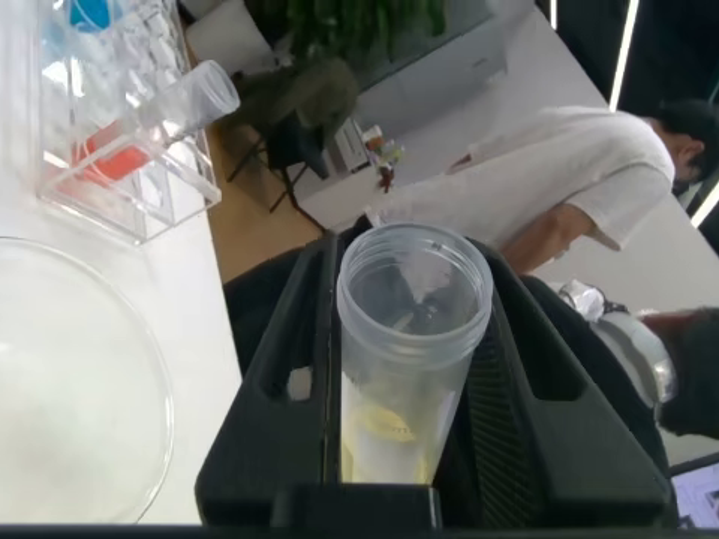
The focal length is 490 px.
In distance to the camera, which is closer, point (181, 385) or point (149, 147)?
point (149, 147)

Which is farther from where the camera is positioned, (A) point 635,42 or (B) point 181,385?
(A) point 635,42

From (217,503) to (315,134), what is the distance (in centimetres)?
281.2

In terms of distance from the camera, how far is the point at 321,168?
8.503 feet

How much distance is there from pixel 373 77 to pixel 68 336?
3.175 m

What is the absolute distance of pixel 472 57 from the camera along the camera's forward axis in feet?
10.602

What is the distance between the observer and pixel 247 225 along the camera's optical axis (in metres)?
2.417

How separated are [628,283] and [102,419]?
303.0cm

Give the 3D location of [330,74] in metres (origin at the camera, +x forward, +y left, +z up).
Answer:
(2.508, 0.151, 1.005)

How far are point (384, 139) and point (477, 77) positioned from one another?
31.24 inches

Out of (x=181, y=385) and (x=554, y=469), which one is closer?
(x=554, y=469)

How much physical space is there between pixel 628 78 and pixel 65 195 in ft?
17.767

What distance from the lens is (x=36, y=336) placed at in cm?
24.0

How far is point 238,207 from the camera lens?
7.920 ft

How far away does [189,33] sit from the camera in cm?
279.9

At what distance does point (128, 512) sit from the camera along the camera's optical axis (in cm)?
24.1

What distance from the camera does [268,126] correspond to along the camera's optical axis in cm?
264.4

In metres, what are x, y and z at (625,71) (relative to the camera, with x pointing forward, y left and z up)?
(4.550, -2.503, 1.869)

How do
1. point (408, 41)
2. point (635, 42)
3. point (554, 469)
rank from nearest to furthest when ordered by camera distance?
point (554, 469) → point (408, 41) → point (635, 42)

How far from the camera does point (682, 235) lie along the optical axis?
2.776 meters

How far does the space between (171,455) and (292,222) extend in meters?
2.849

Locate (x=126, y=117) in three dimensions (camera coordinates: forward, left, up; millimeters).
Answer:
(286, 137, 90)

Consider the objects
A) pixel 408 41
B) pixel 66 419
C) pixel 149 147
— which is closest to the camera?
pixel 66 419
